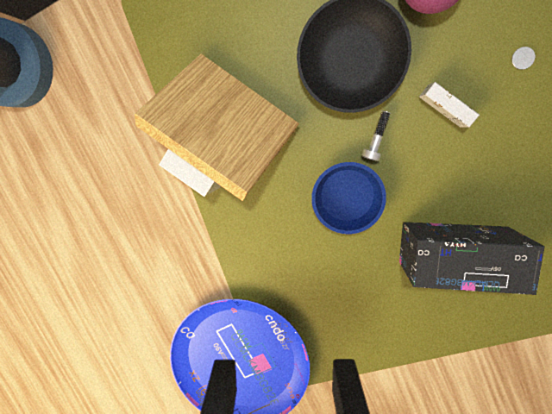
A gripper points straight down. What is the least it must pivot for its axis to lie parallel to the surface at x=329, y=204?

roughly 89 degrees

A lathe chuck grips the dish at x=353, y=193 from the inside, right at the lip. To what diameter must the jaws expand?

roughly 67 millimeters

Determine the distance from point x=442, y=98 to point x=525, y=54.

roughly 90 millimeters

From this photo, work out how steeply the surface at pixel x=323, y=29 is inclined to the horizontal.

roughly 37 degrees

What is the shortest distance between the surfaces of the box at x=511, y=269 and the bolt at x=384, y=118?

roughly 71 millimeters

